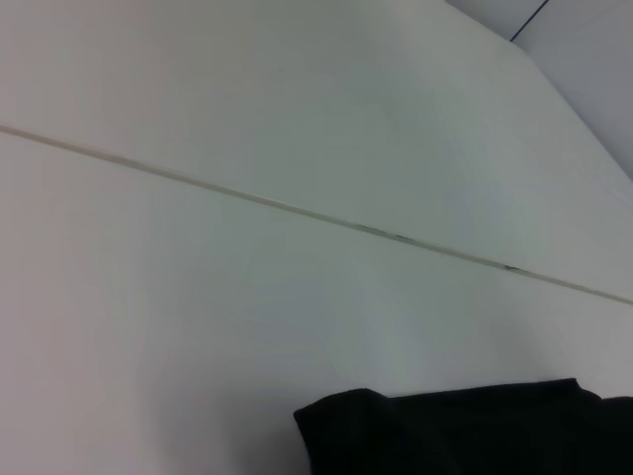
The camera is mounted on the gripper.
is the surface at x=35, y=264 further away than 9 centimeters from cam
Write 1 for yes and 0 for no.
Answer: 1
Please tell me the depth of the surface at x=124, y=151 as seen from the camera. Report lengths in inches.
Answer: 10.8 inches
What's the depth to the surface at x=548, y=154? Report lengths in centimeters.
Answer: 67.6 centimeters
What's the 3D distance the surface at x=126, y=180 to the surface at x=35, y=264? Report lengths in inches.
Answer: 2.6 inches
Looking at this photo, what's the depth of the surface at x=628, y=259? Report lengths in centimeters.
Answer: 59.4 centimeters
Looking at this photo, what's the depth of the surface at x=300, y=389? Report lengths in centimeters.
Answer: 24.2 centimeters
